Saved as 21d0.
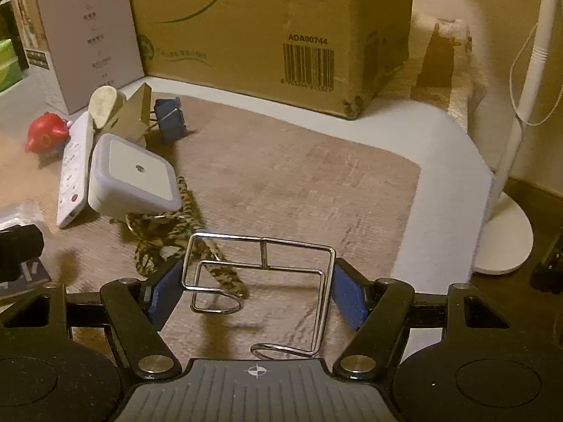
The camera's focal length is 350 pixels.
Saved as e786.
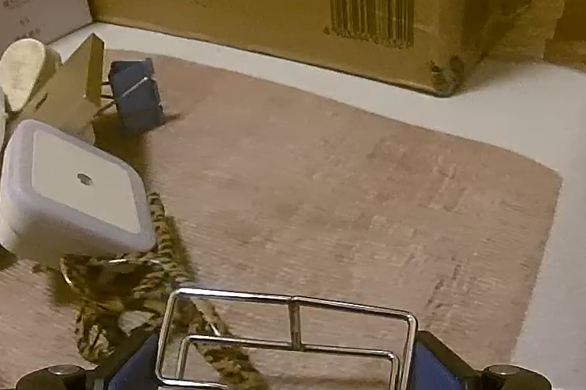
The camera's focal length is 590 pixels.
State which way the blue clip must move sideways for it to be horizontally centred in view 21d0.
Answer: Right.
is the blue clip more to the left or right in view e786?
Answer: Left.
